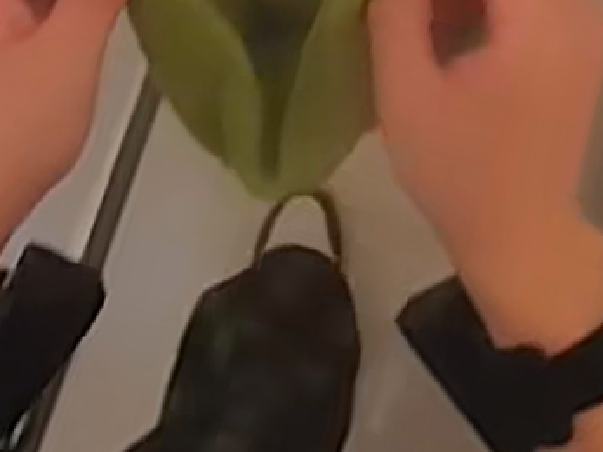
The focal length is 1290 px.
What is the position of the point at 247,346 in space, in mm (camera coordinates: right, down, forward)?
(-52, 117, 1286)

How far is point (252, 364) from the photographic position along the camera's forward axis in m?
1.268

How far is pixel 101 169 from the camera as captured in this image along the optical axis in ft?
4.631

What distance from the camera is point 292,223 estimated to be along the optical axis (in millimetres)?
1472

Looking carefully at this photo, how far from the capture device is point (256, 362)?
127.4 cm

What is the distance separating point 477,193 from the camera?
428mm

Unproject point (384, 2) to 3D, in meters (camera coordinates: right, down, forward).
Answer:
(0.027, -0.072, 0.414)

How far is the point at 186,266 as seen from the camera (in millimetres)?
1519

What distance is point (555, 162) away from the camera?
16.82 inches

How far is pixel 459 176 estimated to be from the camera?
42.6 cm

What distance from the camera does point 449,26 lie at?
1.416 ft

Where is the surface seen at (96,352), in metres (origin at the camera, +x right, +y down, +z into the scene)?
(-0.234, 0.143, 1.513)
